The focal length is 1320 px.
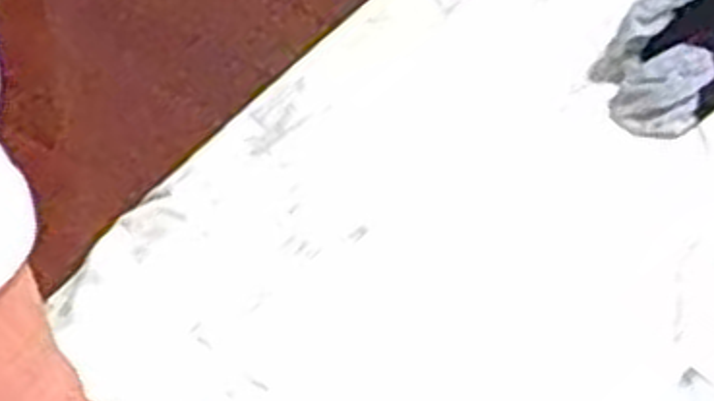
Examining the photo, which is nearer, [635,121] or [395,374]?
[395,374]

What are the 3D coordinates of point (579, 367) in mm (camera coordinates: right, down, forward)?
(103, 77, 608)

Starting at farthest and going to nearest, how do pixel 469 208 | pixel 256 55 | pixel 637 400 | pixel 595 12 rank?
pixel 256 55, pixel 595 12, pixel 469 208, pixel 637 400

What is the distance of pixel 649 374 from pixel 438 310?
0.102 meters

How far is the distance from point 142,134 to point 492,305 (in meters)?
0.691

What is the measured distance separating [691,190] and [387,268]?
176 millimetres

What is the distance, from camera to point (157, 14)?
4.039 feet

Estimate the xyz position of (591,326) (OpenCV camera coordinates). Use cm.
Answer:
(11.1, 6.0, 62.2)

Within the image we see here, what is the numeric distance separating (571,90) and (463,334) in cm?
19.9

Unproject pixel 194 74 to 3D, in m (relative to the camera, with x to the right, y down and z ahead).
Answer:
(-0.149, -0.115, 1.222)

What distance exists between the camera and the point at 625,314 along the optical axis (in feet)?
2.058

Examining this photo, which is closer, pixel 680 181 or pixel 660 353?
pixel 660 353

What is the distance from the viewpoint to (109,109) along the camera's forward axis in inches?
49.79

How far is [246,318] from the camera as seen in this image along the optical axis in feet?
1.998

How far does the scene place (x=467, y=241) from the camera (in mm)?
659

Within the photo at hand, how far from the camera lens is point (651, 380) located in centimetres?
60.1

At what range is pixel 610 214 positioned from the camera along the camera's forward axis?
0.685m

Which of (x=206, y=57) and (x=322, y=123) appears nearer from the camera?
(x=322, y=123)

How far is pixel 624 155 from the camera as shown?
720mm

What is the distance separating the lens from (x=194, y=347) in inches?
23.65

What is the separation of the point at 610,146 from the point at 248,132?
0.654 feet

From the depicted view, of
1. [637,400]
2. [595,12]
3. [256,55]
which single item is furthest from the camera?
[256,55]

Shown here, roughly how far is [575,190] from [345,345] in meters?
0.169
